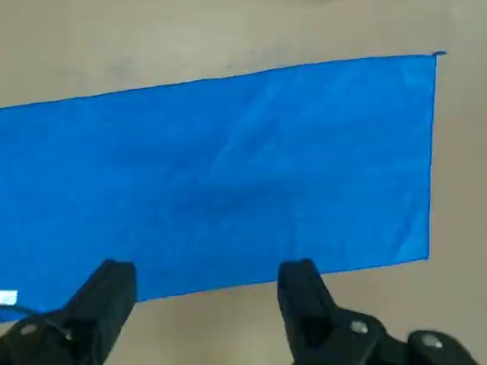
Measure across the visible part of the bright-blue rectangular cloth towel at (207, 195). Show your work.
Real size ~ 33.9 cm
Endpoints: (191, 82), (220, 287)
Apparent size = sqrt((220 - 191)**2 + (287 - 82)**2) = 207 px
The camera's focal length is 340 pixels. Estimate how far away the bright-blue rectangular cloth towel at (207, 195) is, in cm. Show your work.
Distance = focal length * real size / apparent size = 340 * 33.9 / 207 = 55.7 cm
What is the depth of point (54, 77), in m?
0.48
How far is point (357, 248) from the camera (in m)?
0.56
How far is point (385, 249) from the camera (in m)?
0.56
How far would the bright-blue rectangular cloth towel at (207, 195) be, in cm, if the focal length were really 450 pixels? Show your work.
Distance = focal length * real size / apparent size = 450 * 33.9 / 207 = 73.7 cm
